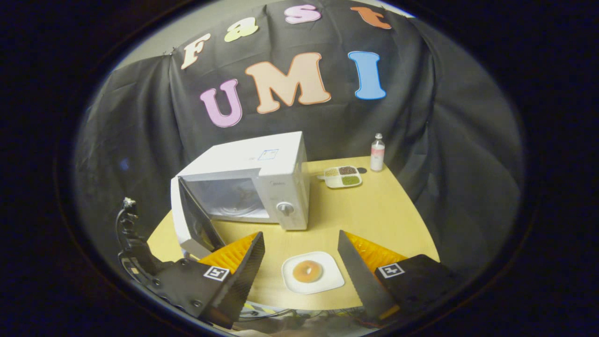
1. How far do you reckon the spot at pixel (363, 129) is from the spot at pixel (239, 135), in inches? Round it. Tell me briefly.
Somewhere around 26 inches.
2. From the viewpoint of this shot, is the spot at pixel (363, 129) under 19 inches away? Write 1 for yes and 0 for no.
0
3. From this vantage point, how far off is the spot at pixel (266, 246), in inches? Round it. Tell me briefly.
It's about 16 inches away.
4. In three-dimensional space, how far apart are the spot at pixel (266, 246) and the spot at pixel (407, 243), in inches? Round it. Tell me briefly.
Roughly 17 inches.
5. Depth estimate for the spot at pixel (329, 112), please. [inches] Round it. Tell me briefly.
Close to 26 inches.
6. How far off is the spot at pixel (345, 280) from whoever took this picture, in inches? Round it. Tell me briefly.
Looks like 10 inches.
